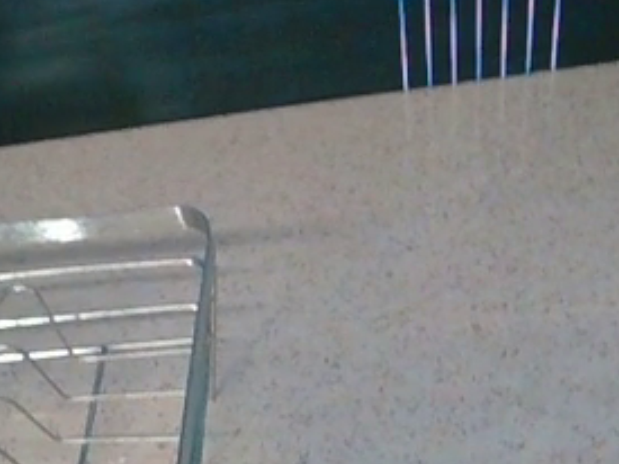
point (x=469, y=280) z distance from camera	0.552 metres.
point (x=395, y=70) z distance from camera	0.711 metres.
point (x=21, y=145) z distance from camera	0.740 metres.
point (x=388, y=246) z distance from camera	0.584 metres.
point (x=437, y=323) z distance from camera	0.528 metres.
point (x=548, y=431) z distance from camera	0.460 metres.
